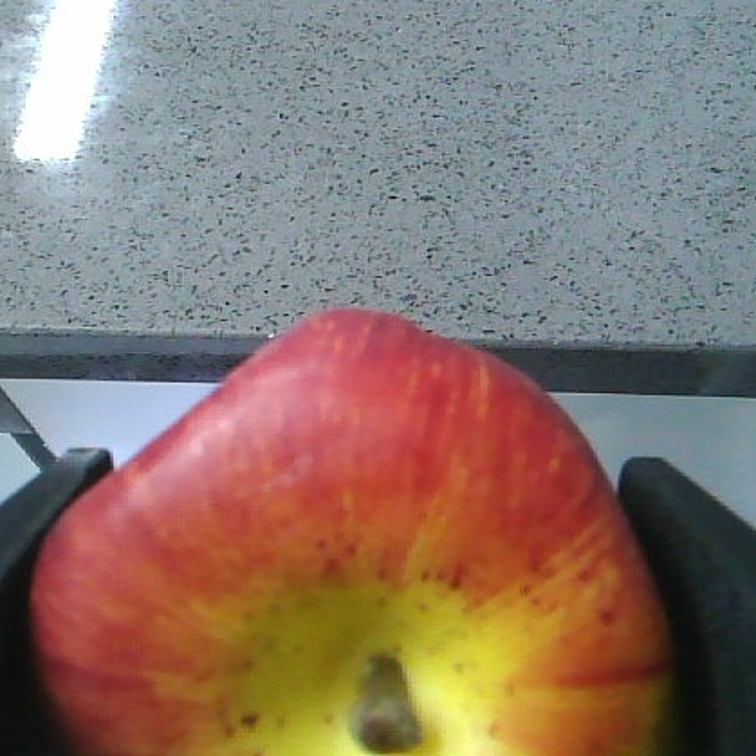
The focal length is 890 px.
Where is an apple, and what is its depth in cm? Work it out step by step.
Location: (370, 553)
Edges: (51, 532), (630, 532)
Size in the image = 630 − 51 = 579 px
Real size ≈ 5.8 cm
Depth = focal length × real size ÷ size in the image = 890 × 5.8 ÷ 579 = 8.9 cm
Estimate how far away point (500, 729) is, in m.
0.081
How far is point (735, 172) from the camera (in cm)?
37.1
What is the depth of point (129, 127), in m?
0.380
